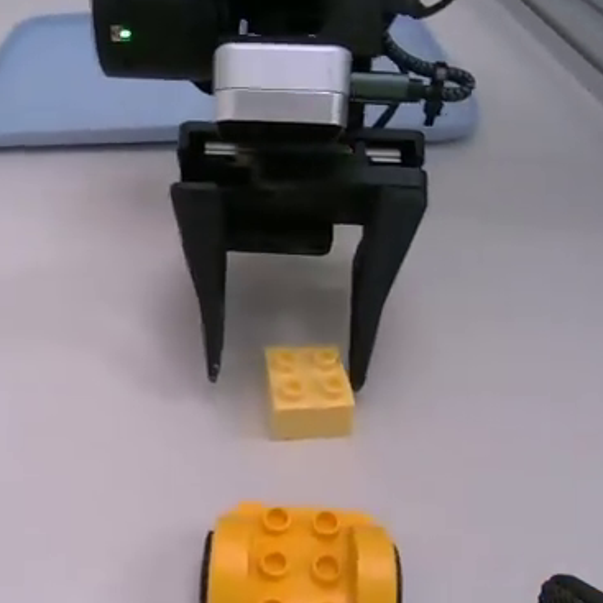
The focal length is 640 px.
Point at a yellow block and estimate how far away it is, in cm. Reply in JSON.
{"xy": [313, 396], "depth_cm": 25.7}
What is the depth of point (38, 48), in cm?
58.9
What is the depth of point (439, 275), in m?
0.342
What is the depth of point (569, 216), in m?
0.381
